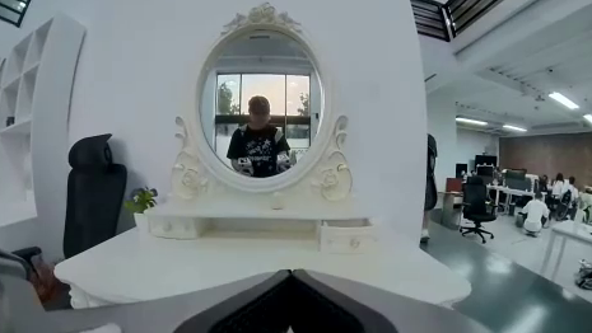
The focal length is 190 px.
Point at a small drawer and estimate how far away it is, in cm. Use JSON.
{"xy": [353, 235], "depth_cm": 49.0}
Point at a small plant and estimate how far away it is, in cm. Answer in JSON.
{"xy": [143, 197], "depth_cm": 58.0}
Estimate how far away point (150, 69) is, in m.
0.62
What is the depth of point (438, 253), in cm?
208.6
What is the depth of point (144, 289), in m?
0.30
